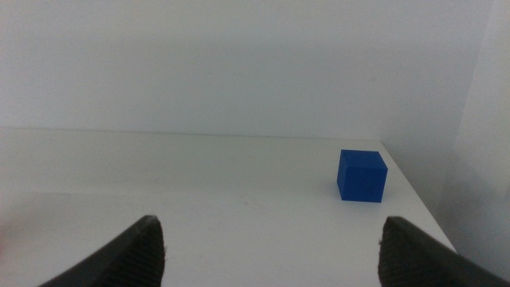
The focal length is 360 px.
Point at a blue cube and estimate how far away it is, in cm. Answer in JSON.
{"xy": [362, 167], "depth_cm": 46.3}
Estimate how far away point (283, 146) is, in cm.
64.2
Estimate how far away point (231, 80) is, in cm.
65.2
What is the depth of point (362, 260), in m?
0.379
